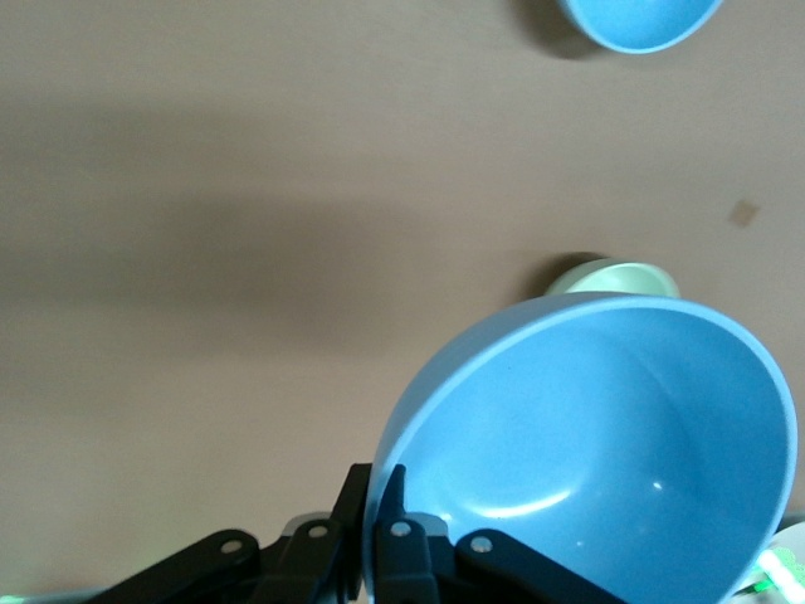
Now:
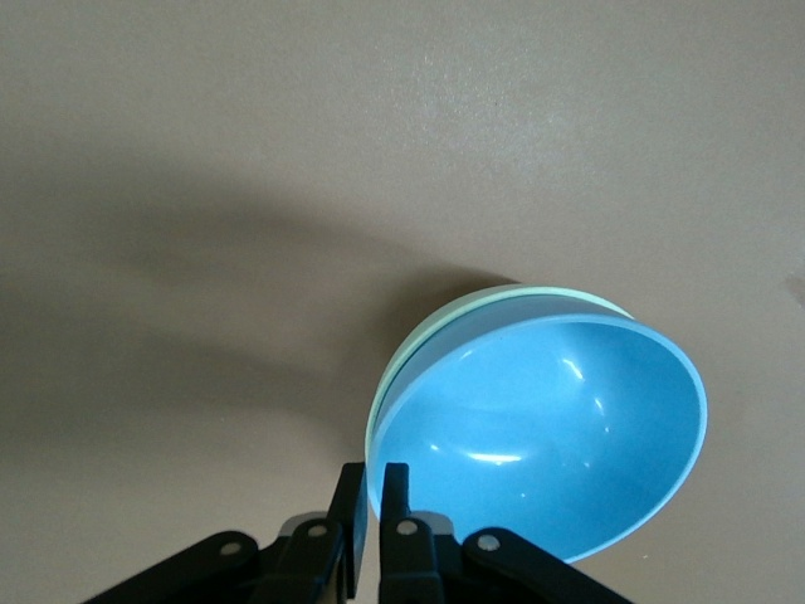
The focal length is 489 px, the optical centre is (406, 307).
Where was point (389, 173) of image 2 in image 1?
[521, 219]
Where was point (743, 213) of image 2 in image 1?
[700, 188]
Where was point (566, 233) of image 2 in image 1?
[610, 223]
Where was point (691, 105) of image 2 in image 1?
[665, 145]
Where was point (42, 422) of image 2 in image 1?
[373, 372]
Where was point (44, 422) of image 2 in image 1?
[374, 372]
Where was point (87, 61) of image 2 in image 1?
[383, 208]
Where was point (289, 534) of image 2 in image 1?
on the gripper
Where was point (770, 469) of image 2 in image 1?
[733, 311]
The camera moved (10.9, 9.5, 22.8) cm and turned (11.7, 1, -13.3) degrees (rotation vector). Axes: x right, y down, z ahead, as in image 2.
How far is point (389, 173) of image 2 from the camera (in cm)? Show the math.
Same point in image 1: (521, 219)
Lens distortion: small
Without the rotation = (521, 219) rotated by (-11.7, -1, 13.3) degrees = (516, 346)
Disparity in y = 346 - 173 = 173 px
Pixels from centre = 346 - 307 = 39 px
Depth = (focal length * move down - pixels from centre * move ahead) / disparity = (489 * 9.5 - 39 * 22.8) / 173 = (4645.5 - 889.2) / 173 = 3756.3 / 173 = 21.7 cm
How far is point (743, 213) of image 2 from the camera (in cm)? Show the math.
Same point in image 1: (700, 188)
Lens distortion: small
Without the rotation = (700, 188) rotated by (-11.7, -1, 13.3) degrees = (692, 357)
Disparity in y = 357 - 213 = 144 px
Pixels from centre = 357 - 307 = 50 px
Depth = (focal length * move down - pixels from centre * move ahead) / disparity = (489 * 9.5 - 50 * 22.8) / 144 = (4645.5 - 1140) / 144 = 3505.5 / 144 = 24.3 cm
